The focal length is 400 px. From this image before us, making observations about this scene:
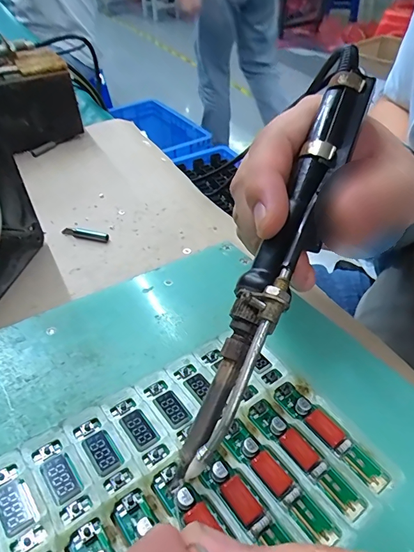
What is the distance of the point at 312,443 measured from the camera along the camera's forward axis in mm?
172

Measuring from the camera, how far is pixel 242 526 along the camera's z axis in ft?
0.469

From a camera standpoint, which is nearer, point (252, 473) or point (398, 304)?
point (252, 473)

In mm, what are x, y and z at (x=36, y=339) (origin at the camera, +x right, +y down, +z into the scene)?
(-84, 31, 195)

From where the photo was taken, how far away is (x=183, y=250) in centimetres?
30.0

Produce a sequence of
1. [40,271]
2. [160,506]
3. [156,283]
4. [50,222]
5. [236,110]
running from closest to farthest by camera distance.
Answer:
[160,506], [156,283], [40,271], [50,222], [236,110]

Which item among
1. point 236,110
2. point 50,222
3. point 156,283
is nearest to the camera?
point 156,283

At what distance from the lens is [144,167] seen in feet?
1.347

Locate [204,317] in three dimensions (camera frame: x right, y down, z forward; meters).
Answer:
(-0.001, 0.023, 0.217)

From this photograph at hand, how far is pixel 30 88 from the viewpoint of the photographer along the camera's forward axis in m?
0.385

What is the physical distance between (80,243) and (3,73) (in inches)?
8.00

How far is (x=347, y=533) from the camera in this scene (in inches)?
5.68

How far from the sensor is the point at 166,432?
0.166 metres

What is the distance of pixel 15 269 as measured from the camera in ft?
0.925

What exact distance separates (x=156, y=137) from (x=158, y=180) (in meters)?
1.178

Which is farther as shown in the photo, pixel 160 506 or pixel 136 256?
pixel 136 256

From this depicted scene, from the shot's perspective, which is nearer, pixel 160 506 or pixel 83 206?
pixel 160 506

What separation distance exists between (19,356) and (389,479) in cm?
17.1

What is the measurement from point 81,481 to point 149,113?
153.9cm

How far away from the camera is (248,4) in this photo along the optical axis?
1.427 metres

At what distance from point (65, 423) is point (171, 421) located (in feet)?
0.143

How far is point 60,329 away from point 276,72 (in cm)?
173.0

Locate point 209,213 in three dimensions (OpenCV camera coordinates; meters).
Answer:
(0.002, -0.052, 0.330)
